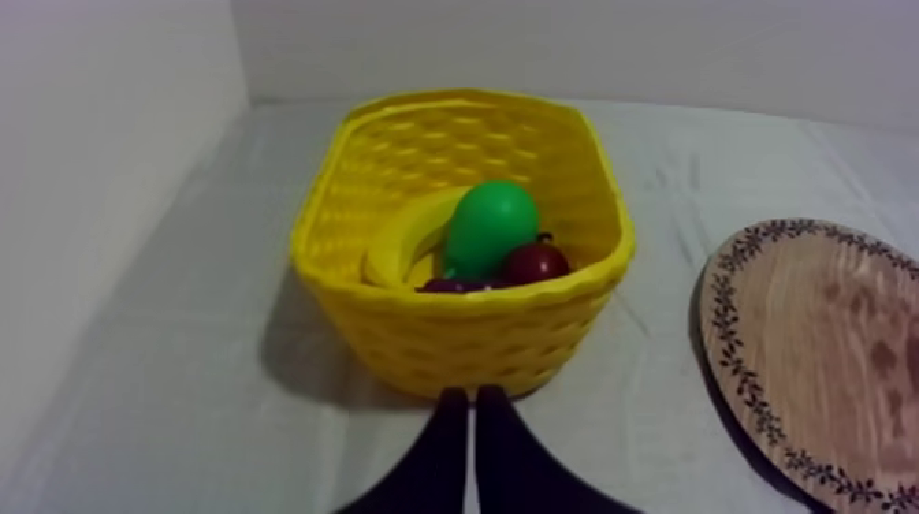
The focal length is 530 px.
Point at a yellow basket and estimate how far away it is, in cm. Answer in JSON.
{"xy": [453, 330], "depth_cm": 24.3}
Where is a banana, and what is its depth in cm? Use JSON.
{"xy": [410, 235], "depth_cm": 39.7}
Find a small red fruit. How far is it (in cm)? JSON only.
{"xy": [538, 260], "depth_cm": 34.2}
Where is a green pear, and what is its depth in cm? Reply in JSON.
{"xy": [490, 226], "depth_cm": 35.8}
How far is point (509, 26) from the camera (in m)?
0.602
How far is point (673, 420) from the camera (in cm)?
29.6
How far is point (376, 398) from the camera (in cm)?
31.8
